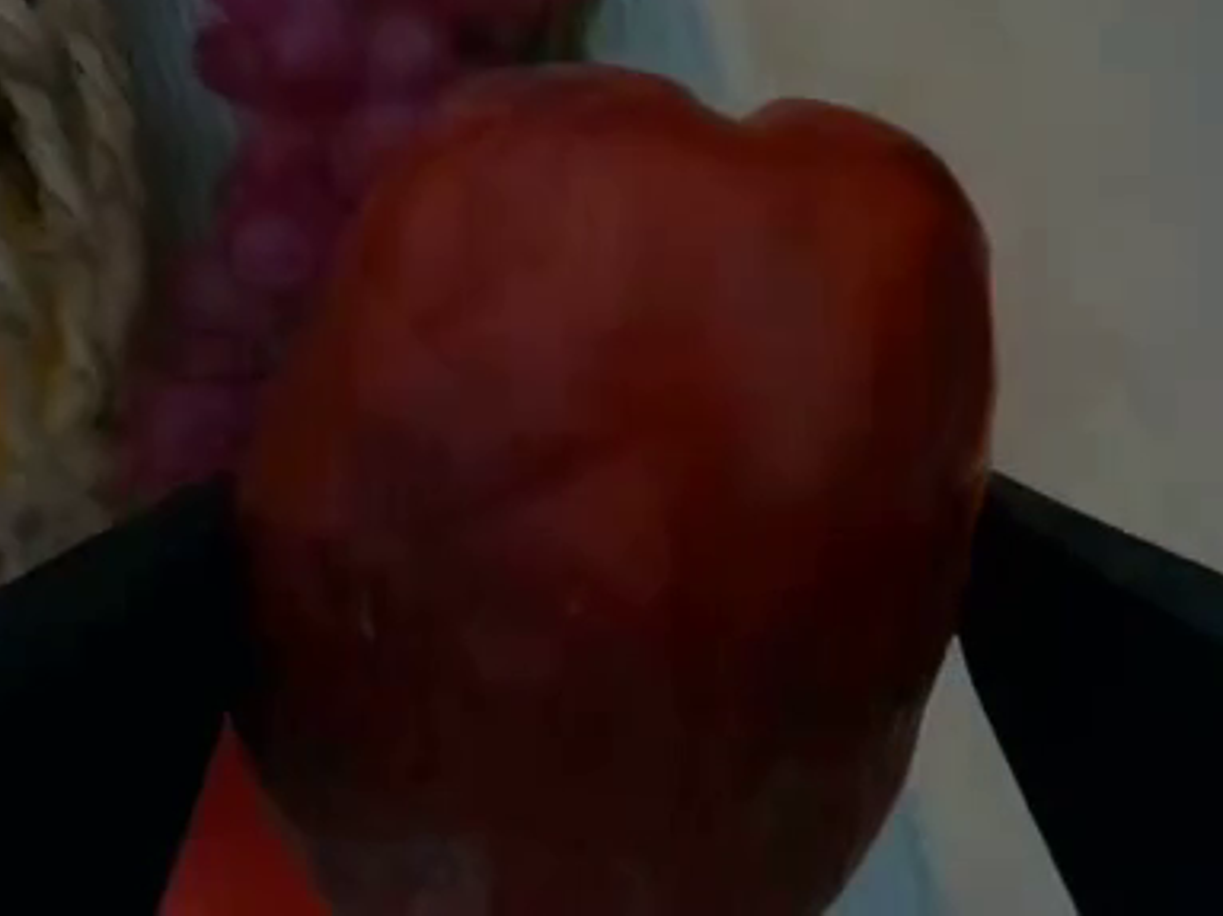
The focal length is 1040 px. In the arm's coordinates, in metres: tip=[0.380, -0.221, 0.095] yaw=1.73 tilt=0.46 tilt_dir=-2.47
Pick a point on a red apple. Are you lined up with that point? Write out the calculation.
Red apple: at (608, 470)
Where the gripper would land: (615, 532)
Error right in the image ≈ 0.004 m
Error up in the image ≈ 0.008 m
Image right, in the arm's axes = (cos(yaw), sin(yaw)) = (cos(1.73), sin(1.73)) = (-0.159, 0.987)
Image up, in the arm's axes = (-sin(yaw), cos(yaw)) = (-0.987, -0.159)
Move = error right · image right + error up · image up = 0.004 · (-0.159, 0.987) + 0.008 · (-0.987, -0.159) = (-0.009, 0.003) m
Target = tip + move = (0.380, -0.221) + (-0.009, 0.003) = (0.371, -0.218) m
Distance to move = √((-0.009)² + 0.003²) = 0.009 m
Lined up (within 0.02 m)? 0.009 < 0.02, so yes
